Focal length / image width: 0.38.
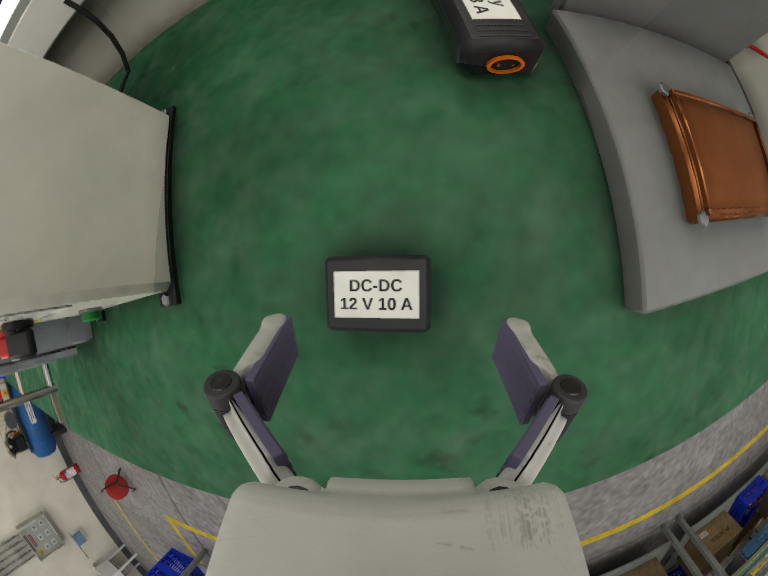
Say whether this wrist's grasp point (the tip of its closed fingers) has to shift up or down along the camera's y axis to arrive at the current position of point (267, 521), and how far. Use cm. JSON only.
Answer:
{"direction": "down", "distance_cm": 1.9}

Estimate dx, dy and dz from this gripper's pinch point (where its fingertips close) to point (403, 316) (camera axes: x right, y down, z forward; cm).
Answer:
(0.6, -0.5, 5.0)

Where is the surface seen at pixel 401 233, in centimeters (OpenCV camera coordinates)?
(1.3, -3.9, 20.8)

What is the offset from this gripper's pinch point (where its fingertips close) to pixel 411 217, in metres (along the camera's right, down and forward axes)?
(0.014, -0.074, 0.072)

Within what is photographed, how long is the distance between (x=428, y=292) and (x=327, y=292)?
0.07 m

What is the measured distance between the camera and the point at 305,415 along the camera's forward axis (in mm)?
233

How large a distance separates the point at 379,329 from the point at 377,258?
46mm

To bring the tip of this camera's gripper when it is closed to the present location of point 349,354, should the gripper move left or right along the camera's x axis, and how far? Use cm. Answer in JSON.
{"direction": "left", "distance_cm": 3.3}

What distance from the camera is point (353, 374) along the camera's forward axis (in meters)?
0.22

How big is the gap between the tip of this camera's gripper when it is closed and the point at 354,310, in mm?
61

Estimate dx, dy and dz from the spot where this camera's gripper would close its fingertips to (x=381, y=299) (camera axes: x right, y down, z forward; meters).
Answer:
(-0.007, -0.016, 0.051)

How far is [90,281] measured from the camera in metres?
0.14

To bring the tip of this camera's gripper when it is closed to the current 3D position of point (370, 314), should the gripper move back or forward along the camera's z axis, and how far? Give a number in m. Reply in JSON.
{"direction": "forward", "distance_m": 0.053}

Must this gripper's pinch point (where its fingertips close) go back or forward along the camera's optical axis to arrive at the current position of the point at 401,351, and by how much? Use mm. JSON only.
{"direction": "forward", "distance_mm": 81}

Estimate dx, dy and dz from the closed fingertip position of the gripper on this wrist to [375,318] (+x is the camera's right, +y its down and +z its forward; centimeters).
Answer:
(-1.1, -0.4, 5.3)

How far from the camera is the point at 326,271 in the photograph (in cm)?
19.1

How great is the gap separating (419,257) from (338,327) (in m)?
0.07

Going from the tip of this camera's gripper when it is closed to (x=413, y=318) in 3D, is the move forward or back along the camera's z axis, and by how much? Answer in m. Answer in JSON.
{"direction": "forward", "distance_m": 0.050}

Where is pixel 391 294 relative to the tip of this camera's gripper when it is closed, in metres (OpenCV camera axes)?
(-0.001, -0.019, 0.050)

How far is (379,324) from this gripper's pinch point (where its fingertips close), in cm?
5.4
